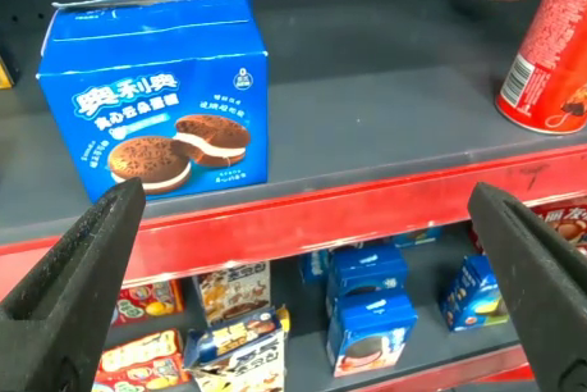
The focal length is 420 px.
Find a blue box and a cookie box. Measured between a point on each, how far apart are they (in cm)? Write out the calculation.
Blue box: at (152, 73), depth ≈ 20.4 cm
Cookie box: at (141, 365), depth ≈ 53.5 cm
Difference in the image plane ≈ 28.2 cm
Depth difference = 53.5 - 20.4 = 33.1 cm
Straight-line distance = sqrt(difference in the image plane^2 + depth difference^2) = sqrt(28.2^2 + 33.1^2) = 43.5 cm
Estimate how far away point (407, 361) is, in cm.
61.3
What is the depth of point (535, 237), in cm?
10.2
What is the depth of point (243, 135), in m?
0.240
